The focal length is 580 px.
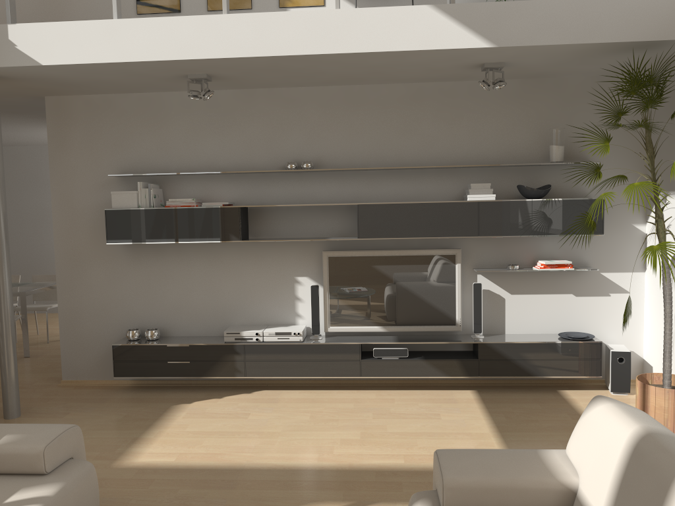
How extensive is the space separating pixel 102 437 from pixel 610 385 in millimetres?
4080

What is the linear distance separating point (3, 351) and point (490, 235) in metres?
4.04

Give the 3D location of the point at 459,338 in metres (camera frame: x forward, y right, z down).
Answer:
(5.10, 1.07, 0.75)

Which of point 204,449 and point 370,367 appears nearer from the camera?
point 204,449

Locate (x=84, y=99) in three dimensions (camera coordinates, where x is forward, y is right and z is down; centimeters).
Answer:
(533, -231, -140)

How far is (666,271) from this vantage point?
165 inches

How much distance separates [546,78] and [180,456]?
13.8 feet

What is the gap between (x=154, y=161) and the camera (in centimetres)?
533

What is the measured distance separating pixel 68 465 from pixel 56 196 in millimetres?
3292

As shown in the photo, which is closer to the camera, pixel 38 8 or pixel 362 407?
pixel 362 407

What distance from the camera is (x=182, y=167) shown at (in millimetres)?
5320

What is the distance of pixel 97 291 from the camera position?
5473mm

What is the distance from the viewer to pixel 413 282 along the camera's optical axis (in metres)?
5.18

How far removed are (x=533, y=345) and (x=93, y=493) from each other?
3.55 m

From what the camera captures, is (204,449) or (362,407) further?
(362,407)

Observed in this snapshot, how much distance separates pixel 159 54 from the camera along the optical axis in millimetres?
4153

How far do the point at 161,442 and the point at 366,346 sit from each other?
200cm

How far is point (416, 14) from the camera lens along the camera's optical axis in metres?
4.01

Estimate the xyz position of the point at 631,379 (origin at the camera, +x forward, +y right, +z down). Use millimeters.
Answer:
(5195, 2610, 1128)

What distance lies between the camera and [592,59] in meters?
4.41

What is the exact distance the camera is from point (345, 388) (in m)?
5.27

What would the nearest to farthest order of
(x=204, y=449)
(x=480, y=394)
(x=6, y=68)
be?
(x=204, y=449), (x=6, y=68), (x=480, y=394)

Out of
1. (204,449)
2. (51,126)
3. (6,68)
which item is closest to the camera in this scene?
(204,449)
